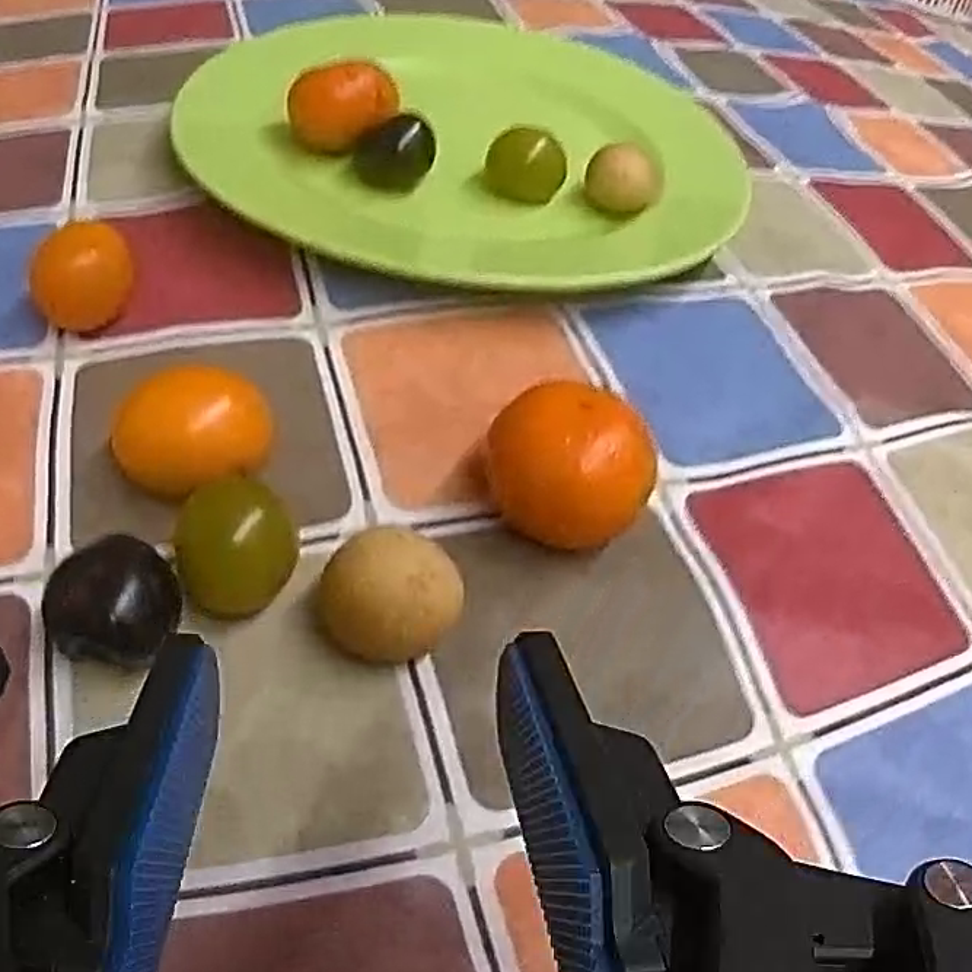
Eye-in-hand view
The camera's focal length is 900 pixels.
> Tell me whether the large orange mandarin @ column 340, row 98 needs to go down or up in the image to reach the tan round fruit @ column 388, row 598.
Down
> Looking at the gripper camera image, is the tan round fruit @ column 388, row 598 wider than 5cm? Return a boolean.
False
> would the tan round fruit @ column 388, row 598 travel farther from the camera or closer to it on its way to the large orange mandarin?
Farther
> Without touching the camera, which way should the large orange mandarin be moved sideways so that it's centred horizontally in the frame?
Right
